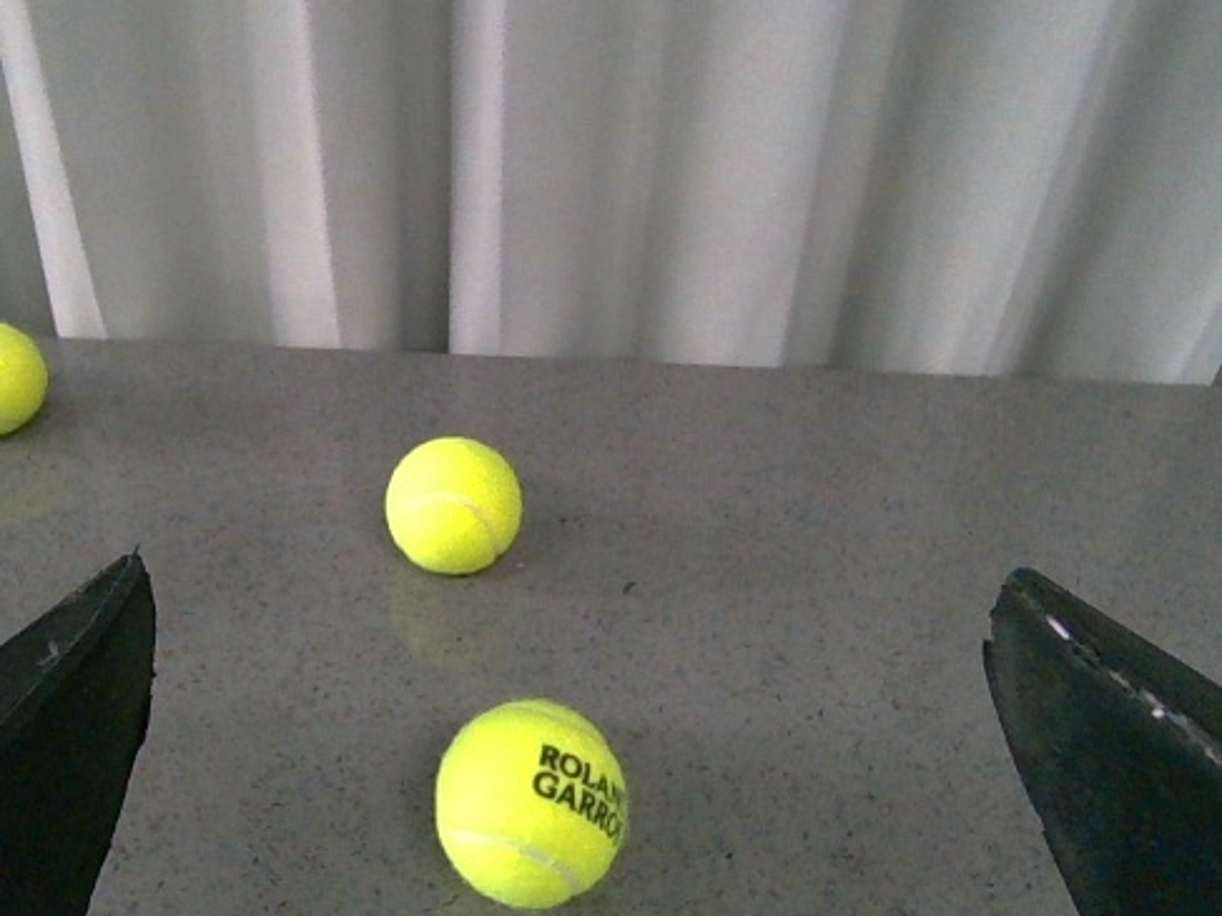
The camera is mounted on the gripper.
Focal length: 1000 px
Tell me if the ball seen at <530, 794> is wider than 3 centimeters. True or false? true
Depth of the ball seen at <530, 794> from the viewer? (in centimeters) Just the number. 33.4
